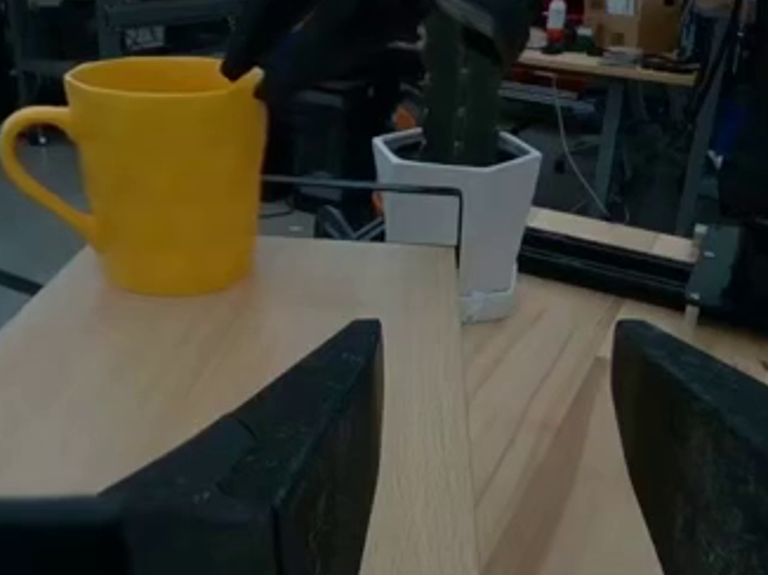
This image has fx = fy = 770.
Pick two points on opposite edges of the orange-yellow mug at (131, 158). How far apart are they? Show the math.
Actual size ≈ 10.9 cm
Edge pixels: (131, 60), (131, 291)
Apparent size = 291 - 60 = 231 px
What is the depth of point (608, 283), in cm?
71.9
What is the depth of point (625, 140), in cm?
334.4
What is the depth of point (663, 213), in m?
3.05
